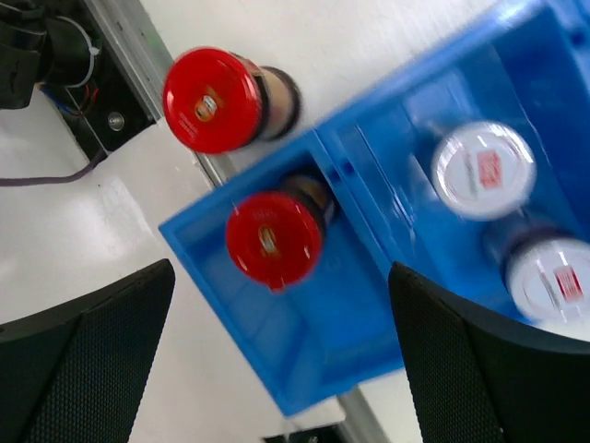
lateral move to align with the blue bin at (316, 339): right: 0.030 metres
fingertips to the blue bin at (316, 339) along approach axis: 0.081 metres
